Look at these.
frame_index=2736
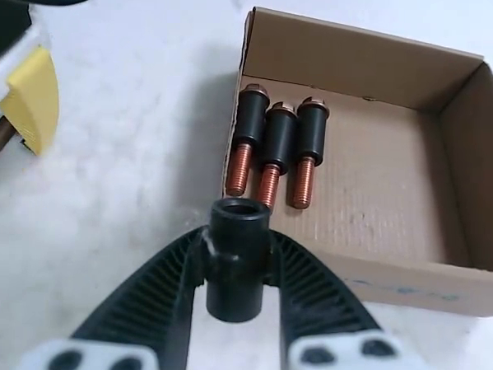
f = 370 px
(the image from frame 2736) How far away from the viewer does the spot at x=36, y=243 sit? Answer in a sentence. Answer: I'd estimate 175 mm.
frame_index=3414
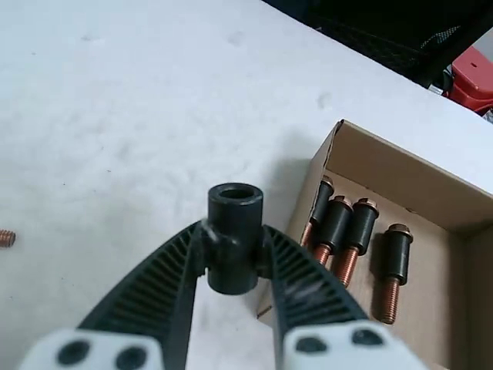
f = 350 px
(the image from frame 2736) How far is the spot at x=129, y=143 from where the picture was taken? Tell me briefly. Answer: Approximately 210 mm.
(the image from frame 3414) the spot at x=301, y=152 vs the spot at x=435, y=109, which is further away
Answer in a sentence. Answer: The more distant is the spot at x=435, y=109.
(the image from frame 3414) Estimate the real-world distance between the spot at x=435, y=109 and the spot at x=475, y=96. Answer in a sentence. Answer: They're about 621 mm apart.
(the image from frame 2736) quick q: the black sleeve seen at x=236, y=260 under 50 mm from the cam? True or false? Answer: False
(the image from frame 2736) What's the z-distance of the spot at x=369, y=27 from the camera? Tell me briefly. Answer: Approximately 300 mm.
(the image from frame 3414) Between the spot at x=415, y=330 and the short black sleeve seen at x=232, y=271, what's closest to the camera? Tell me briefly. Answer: Looks like the short black sleeve seen at x=232, y=271.
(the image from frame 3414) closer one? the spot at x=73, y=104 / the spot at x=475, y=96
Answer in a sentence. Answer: The spot at x=73, y=104 is closer.
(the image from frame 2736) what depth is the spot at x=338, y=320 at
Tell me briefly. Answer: Close to 86 mm.
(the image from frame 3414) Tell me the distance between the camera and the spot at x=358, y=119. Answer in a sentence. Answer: That's 335 mm.
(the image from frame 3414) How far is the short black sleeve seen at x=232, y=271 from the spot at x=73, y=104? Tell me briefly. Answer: Best guess: 200 mm.
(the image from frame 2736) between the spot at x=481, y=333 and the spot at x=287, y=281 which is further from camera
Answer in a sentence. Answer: The spot at x=481, y=333 is deeper.
